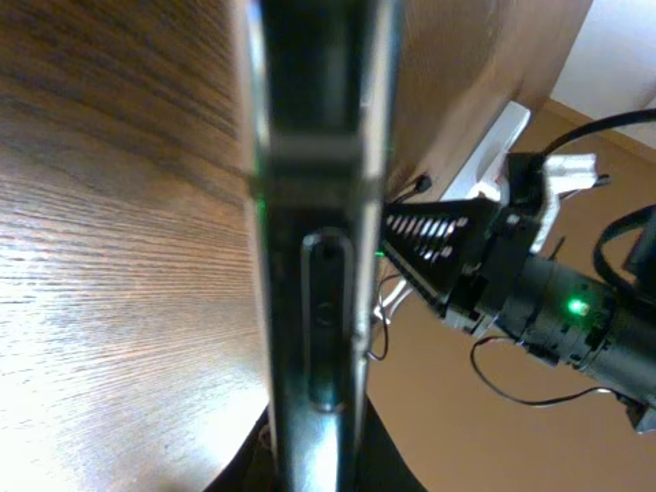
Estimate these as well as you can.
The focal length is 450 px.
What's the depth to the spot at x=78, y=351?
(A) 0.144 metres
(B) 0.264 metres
(A) 0.144 metres

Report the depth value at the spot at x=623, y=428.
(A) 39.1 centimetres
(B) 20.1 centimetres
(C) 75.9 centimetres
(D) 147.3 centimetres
(C) 75.9 centimetres

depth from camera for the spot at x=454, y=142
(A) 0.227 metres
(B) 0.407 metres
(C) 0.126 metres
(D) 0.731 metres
(B) 0.407 metres

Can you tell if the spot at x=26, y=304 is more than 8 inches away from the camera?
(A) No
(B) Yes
(A) No

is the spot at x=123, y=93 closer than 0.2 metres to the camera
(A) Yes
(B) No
(A) Yes

